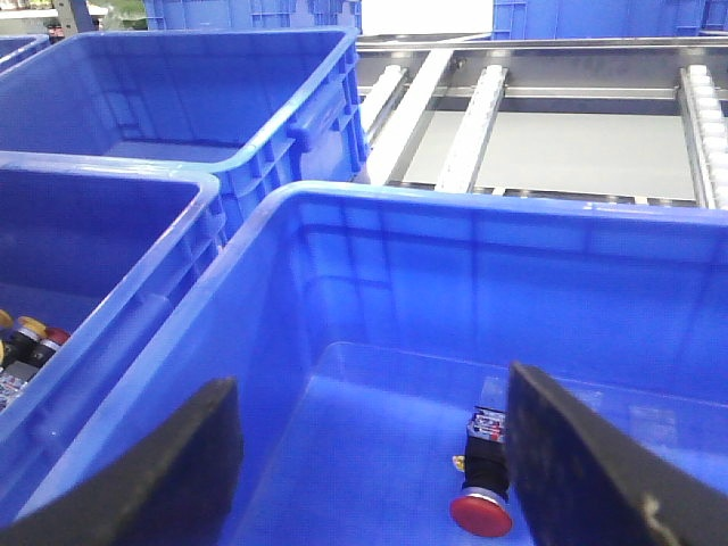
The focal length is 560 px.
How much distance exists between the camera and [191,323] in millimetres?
293

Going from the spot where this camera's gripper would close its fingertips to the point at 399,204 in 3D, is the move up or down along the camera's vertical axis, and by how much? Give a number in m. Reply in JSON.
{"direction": "up", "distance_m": 0.068}

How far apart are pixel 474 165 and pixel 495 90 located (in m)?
0.231

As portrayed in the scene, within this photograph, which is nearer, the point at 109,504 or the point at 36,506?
the point at 109,504

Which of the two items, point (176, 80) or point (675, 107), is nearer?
point (176, 80)

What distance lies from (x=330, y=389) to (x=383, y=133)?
41.8cm

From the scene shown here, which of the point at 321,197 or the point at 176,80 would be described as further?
the point at 176,80

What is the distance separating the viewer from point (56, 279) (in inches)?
21.21

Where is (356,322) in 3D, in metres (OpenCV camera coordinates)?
(-0.010, 0.049, 0.445)

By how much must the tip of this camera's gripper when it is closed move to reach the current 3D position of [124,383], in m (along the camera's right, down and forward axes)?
(-0.116, 0.026, 0.148)

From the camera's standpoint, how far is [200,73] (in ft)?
2.320

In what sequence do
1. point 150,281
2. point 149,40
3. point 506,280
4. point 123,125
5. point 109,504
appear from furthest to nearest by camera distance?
point 123,125 > point 149,40 > point 506,280 > point 150,281 > point 109,504

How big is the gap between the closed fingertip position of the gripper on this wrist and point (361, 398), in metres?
0.315

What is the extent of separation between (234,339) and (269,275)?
0.050m

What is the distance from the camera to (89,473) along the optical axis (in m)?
0.238

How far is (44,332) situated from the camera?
1.552ft

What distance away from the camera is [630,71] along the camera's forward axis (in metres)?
0.844

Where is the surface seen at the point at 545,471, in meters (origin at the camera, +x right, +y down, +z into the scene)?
(0.030, 0.036, 0.095)

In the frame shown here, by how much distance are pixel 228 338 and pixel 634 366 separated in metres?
0.269

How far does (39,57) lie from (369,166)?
1.367 ft

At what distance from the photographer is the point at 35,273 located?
21.44 inches

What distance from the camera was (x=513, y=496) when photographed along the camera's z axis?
0.346 meters

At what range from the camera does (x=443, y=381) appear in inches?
16.70

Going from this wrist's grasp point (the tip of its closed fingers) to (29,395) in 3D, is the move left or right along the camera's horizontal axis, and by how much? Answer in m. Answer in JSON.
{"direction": "left", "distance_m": 0.159}

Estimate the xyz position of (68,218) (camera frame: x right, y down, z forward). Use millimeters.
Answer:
(-251, -35, 471)

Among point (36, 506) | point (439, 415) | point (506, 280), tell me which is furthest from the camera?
point (439, 415)
